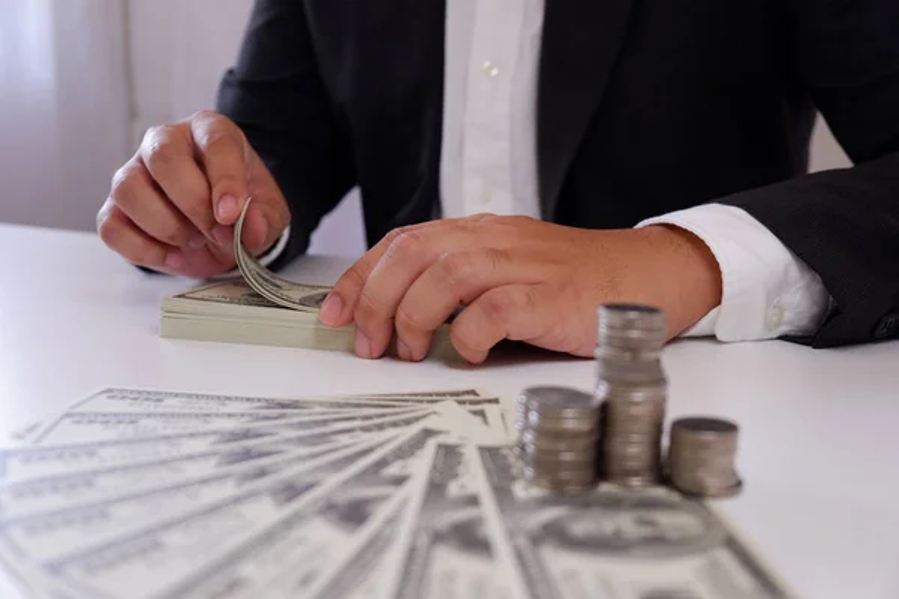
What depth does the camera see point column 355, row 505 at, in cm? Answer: 45.7 centimetres
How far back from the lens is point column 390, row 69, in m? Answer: 0.973 metres
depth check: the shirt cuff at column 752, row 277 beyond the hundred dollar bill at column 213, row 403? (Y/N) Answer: Y
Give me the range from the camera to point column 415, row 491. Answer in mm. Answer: 467 millimetres
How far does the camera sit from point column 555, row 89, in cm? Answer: 88.9 centimetres
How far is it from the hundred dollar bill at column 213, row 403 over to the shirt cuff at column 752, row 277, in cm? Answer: 25.6 centimetres
